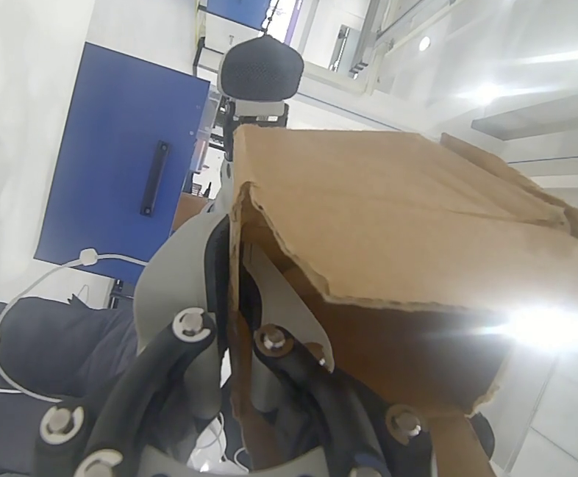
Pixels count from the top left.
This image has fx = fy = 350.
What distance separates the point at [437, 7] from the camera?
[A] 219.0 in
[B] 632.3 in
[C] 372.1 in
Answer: A
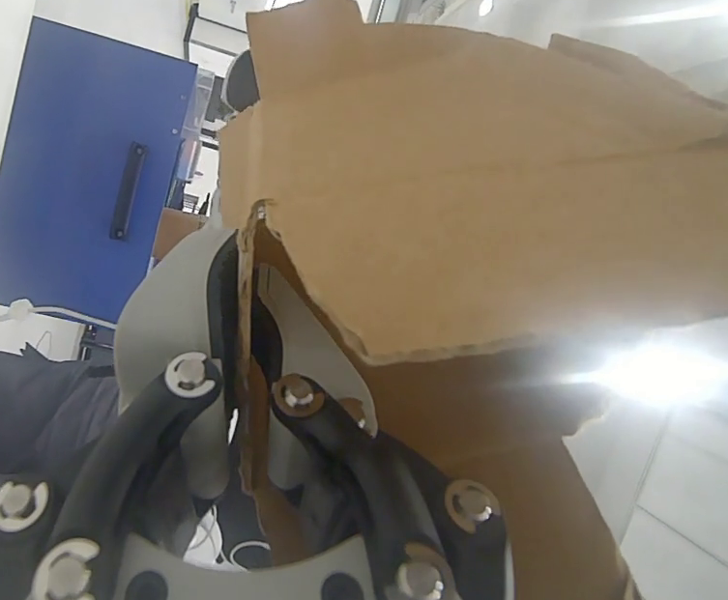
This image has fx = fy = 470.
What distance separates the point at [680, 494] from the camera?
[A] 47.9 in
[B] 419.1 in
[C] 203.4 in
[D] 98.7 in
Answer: C
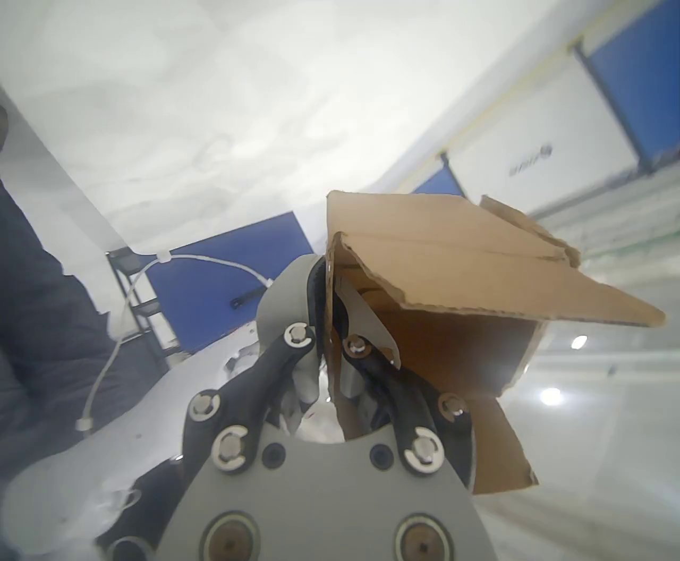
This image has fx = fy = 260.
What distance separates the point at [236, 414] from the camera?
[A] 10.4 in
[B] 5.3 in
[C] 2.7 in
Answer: C
